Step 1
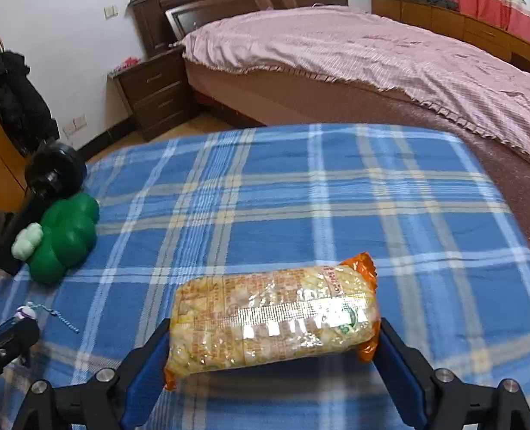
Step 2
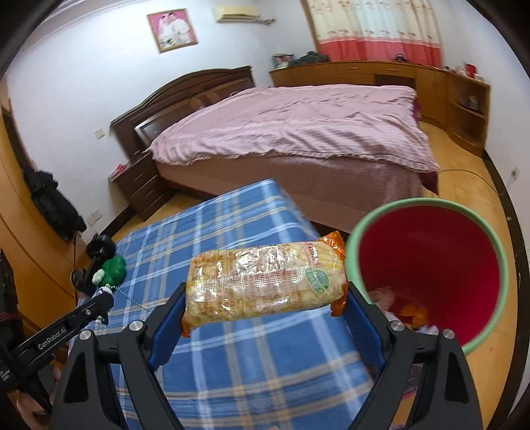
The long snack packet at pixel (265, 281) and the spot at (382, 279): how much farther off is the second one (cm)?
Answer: 26.0
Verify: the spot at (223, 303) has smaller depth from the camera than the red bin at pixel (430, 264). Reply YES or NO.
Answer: YES.
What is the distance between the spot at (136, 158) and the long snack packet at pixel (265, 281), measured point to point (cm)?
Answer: 202.2
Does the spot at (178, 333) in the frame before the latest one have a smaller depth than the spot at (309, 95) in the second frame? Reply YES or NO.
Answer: YES.
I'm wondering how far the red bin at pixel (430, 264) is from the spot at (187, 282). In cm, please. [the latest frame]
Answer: 39.1
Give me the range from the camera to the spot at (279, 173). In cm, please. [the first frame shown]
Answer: 21.1
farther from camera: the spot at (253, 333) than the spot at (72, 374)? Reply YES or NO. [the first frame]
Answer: NO.
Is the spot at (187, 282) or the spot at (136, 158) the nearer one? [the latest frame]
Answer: spot at (187, 282)
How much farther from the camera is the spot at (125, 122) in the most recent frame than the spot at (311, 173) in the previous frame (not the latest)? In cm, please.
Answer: 123.5
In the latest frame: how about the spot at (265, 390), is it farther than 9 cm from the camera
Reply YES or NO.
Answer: YES.
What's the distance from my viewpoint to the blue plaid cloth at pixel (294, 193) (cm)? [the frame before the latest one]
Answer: 19.3
